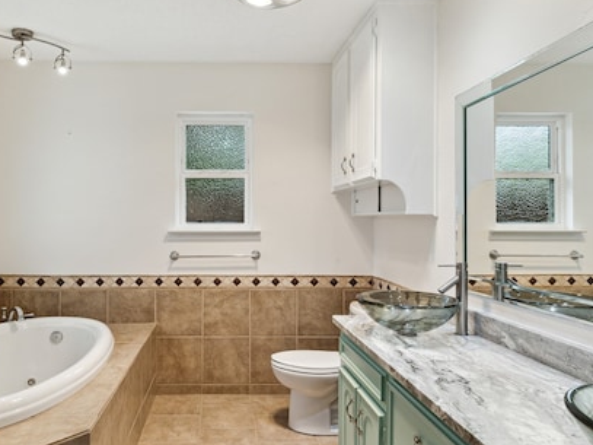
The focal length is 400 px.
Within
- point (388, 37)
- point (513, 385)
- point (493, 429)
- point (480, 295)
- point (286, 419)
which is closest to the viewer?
point (493, 429)

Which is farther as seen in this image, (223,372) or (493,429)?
(223,372)

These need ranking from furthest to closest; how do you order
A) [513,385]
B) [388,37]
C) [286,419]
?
1. [286,419]
2. [388,37]
3. [513,385]

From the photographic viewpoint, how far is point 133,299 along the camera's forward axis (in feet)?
9.38

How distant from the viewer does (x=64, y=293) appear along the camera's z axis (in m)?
2.77

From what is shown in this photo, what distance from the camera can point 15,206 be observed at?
107 inches

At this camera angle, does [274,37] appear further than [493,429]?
Yes

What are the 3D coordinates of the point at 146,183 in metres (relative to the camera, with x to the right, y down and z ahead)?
(-1.16, -0.30, 2.91)

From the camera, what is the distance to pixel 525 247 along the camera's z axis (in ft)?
5.38

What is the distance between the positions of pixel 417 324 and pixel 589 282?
55 cm

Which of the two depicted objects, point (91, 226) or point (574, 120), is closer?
point (574, 120)

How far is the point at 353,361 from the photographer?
1841 mm

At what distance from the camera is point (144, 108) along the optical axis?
290 cm

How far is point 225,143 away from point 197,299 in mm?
1221

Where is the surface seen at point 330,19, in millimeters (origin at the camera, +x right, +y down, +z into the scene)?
(178, -1196, 2409)

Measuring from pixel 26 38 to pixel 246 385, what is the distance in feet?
9.35

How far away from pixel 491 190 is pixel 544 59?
0.51 meters

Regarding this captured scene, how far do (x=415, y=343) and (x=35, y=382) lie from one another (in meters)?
2.39

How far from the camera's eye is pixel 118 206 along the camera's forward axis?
2.86 metres

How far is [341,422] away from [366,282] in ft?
4.23

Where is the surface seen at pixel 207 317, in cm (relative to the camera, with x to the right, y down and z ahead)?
(-69, 71, 294)

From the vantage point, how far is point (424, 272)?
7.85 feet

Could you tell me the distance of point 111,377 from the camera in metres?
1.90
